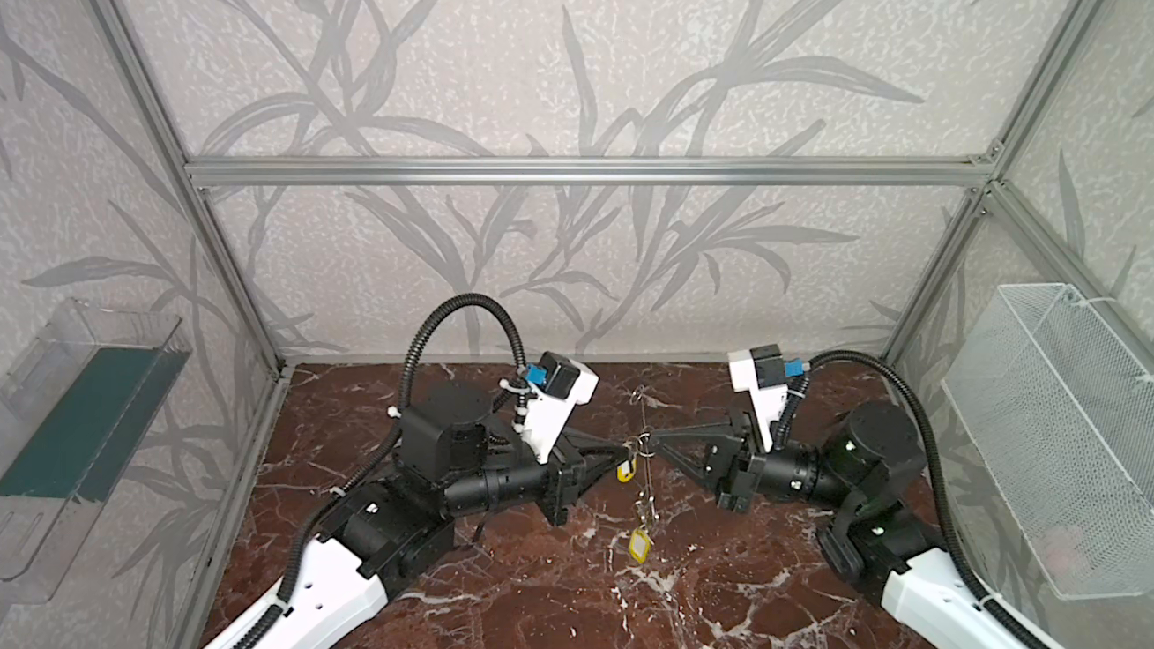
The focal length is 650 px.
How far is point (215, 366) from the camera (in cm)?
109.5
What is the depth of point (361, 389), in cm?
120.5
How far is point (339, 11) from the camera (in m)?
0.828
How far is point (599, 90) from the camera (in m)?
0.905
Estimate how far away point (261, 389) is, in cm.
125.6
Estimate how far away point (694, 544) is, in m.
0.988
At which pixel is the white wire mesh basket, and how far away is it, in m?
(1101, 502), 0.789 m
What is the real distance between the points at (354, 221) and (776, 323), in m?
0.779
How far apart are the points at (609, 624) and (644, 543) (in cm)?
30.1
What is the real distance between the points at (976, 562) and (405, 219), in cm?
106.3
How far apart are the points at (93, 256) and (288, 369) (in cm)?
45.4
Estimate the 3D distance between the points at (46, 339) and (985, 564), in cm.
132.2
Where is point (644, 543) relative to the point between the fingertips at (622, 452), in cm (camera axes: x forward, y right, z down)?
0.7, 2.2, 9.2
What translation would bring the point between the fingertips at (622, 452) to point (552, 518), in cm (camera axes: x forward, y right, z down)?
-6.4, -7.0, 5.6
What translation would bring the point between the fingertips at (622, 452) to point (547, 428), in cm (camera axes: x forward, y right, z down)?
-7.8, -7.4, -2.6
